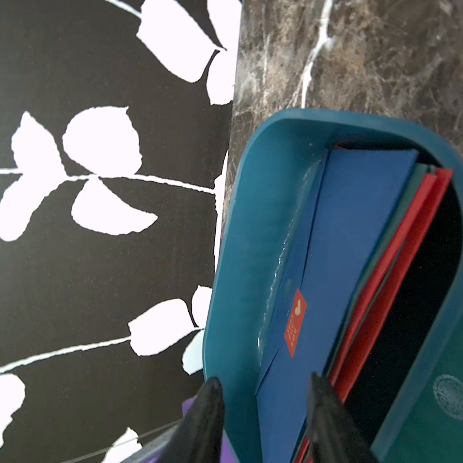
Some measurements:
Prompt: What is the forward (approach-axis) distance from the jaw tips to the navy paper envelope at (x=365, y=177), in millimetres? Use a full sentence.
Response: Projected onto the approach axis, the distance from the fingertips to the navy paper envelope at (x=365, y=177) comes to 69 mm.

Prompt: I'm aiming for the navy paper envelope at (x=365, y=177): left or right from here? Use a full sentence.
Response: In the photo, the navy paper envelope at (x=365, y=177) is found to the right of the gripper.

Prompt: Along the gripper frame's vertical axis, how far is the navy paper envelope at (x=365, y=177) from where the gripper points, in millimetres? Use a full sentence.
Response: The TCP, moving up or down in the gripper frame to center on the navy paper envelope at (x=365, y=177), needs to go 54 mm up.

